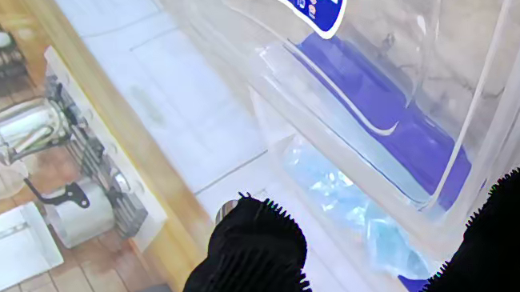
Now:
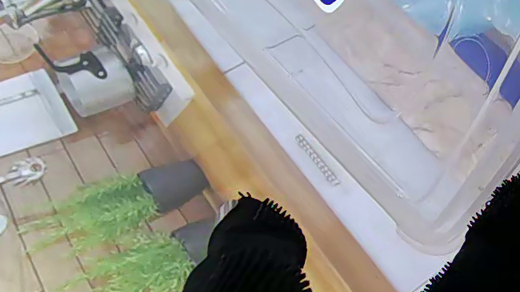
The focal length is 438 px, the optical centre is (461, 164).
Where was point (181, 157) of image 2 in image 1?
[155, 281]
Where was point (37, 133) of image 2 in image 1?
[27, 266]
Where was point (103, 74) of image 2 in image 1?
[86, 203]
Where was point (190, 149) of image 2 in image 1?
[164, 272]
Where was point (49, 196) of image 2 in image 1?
out of view
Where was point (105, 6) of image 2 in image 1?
[88, 138]
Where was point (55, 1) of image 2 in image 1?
[43, 137]
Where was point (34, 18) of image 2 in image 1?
[24, 154]
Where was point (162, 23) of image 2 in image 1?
[139, 150]
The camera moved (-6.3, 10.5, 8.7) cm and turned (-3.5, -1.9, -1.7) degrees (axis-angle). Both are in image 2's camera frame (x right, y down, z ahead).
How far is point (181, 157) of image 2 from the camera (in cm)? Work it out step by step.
Same point in image 1: (155, 281)
Lens distortion: small
Corrected for the turn = (155, 281) rotated by (3.5, 1.9, 1.7) degrees = (177, 242)
Shift in y = 242 - 157 = 85 px
Pixels from centre = 242 - 164 = 78 px
Depth = (focal length * move down - pixels from centre * move ahead) / shift = (438 * 10.5 - 78 * 8.7) / 85 = (4599 - 678.6) / 85 = 3920.4 / 85 = 46.1 cm
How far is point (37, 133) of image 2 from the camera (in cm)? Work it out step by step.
Same point in image 1: (27, 266)
Lens distortion: too large to triangulate
Depth by eye: about 43.4 cm
